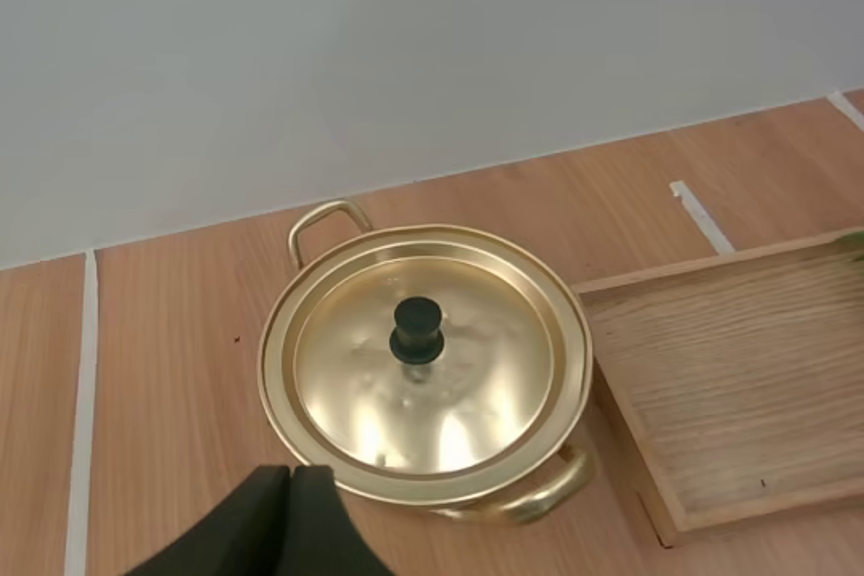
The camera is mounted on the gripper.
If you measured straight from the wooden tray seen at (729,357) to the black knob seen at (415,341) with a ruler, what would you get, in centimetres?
Just about 20.8 centimetres.
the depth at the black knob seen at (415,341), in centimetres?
About 29.9 centimetres.
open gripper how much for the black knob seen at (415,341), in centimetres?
Approximately 2.2 centimetres.
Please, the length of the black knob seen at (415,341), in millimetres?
Probably 34 millimetres.
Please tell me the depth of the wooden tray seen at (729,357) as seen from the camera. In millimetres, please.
Somewhere near 372 millimetres.
